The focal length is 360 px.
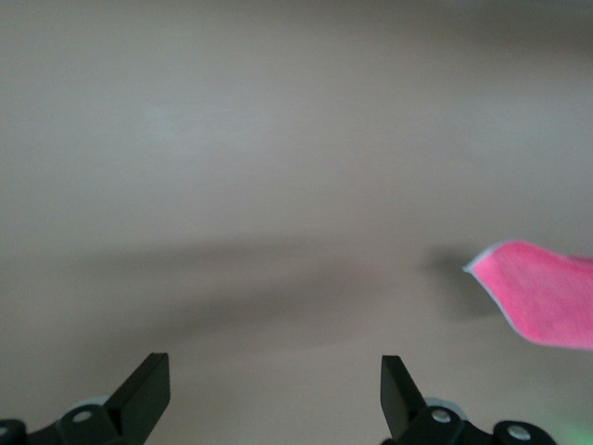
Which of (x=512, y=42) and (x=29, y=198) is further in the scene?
(x=512, y=42)

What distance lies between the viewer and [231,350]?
0.532 meters

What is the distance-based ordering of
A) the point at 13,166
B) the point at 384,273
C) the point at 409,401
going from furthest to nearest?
the point at 384,273, the point at 13,166, the point at 409,401

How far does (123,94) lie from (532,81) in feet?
2.105

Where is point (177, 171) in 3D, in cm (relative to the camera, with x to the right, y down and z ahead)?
(-16.2, -7.2, 47.6)

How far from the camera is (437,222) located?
0.596 meters

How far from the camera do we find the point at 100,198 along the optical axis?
45.6 centimetres

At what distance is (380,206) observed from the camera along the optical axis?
564mm

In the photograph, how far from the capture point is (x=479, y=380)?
0.672 metres

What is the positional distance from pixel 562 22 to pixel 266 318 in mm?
694

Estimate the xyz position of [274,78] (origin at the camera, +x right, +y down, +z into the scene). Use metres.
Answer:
(-0.034, -0.204, 0.492)

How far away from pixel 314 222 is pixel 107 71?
33.4 cm

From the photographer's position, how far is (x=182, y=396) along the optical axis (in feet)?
1.710

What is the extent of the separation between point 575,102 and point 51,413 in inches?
37.94

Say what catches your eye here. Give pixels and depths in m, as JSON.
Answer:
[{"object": "towel", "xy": [542, 295], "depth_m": 0.441}]

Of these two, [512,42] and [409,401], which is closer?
[409,401]

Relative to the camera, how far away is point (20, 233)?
437mm

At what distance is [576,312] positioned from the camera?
430mm
